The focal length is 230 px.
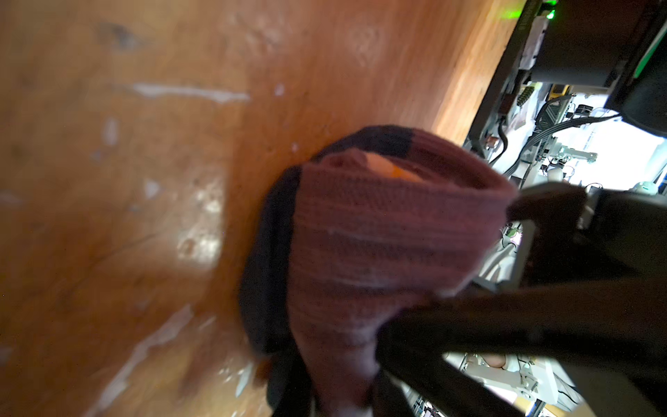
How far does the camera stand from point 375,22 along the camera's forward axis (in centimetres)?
7.2

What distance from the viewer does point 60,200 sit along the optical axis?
0.038m

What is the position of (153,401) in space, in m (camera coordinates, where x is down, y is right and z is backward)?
(0.051, -0.051, -0.064)

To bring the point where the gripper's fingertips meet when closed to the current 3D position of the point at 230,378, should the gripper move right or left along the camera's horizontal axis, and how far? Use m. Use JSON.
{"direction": "left", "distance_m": 0.038}

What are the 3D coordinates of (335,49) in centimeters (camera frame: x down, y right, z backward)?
(-4.0, -0.1, -6.5)

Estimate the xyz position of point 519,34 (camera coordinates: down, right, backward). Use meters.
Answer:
(-0.120, 0.139, -0.179)

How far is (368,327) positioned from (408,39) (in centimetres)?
9.2

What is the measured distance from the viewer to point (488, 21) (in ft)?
0.437

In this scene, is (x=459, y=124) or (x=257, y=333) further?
(x=459, y=124)

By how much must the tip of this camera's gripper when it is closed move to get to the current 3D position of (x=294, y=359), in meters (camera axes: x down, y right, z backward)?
(-0.001, -0.014, 0.016)

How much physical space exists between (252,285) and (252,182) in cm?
3.0

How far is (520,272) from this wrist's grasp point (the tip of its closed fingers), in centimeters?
8.7

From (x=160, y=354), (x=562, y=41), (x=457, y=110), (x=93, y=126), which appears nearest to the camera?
(x=93, y=126)

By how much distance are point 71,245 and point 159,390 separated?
0.048m

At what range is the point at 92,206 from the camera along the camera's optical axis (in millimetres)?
41

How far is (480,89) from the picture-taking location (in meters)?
0.168

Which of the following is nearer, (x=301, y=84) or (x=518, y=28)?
(x=301, y=84)

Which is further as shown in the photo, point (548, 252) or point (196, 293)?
point (548, 252)

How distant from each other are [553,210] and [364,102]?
0.087 m

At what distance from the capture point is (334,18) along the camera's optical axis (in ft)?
0.201

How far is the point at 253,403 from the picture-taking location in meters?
0.062

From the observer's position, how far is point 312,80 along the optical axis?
0.208 ft

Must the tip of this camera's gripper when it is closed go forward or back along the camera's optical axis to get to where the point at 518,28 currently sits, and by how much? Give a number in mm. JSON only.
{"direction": "forward", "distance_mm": 84}

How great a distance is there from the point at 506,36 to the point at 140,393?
0.254 meters

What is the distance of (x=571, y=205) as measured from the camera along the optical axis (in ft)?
0.309

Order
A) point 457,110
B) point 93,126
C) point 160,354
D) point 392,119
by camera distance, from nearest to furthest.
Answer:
point 93,126 < point 160,354 < point 392,119 < point 457,110

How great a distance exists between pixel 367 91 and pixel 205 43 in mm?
52
